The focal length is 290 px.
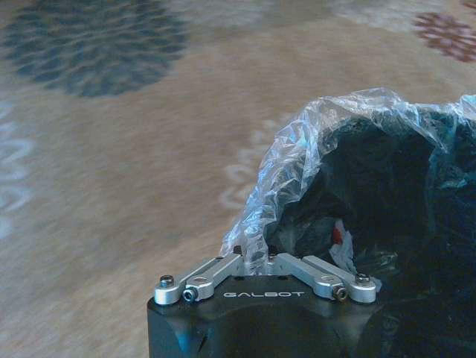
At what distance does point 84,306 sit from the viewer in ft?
1.307

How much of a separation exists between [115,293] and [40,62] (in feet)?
1.608

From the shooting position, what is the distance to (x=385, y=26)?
0.813 metres

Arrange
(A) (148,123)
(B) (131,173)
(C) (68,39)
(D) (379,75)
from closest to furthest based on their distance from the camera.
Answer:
(B) (131,173), (A) (148,123), (C) (68,39), (D) (379,75)

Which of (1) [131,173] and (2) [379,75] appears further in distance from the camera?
(2) [379,75]

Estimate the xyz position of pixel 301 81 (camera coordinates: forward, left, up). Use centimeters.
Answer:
(66.2, -14.0, 22.9)

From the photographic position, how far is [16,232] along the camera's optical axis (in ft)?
1.416

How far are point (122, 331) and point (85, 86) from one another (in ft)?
1.489

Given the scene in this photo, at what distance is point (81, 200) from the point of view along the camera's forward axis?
468 millimetres

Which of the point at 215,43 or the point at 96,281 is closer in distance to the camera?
the point at 96,281

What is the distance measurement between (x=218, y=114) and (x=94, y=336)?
0.424 meters

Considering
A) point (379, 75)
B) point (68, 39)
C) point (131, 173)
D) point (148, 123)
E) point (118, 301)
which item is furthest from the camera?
point (379, 75)

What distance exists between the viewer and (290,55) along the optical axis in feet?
2.300

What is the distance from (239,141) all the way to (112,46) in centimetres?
36.1

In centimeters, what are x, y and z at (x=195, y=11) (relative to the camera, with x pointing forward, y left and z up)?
(73.2, 10.9, 43.1)

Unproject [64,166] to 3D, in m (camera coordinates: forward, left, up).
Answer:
(0.491, 0.294, 0.028)

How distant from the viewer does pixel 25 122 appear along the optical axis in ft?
1.707

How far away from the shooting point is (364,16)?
2.699ft

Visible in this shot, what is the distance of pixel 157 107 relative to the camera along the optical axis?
0.574m

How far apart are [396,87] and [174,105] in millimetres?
523

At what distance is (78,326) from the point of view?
0.387 meters

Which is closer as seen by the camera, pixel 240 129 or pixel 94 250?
pixel 94 250

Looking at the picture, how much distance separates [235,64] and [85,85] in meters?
0.316
